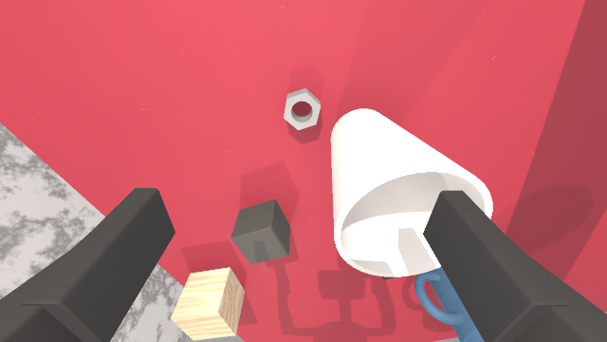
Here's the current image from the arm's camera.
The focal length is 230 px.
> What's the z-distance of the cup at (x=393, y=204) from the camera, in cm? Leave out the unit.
16
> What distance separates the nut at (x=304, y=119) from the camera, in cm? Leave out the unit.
18
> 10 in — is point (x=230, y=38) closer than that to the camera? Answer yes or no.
Yes
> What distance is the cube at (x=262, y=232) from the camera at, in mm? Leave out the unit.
203
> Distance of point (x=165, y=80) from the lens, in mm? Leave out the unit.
174
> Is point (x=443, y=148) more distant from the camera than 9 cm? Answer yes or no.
Yes
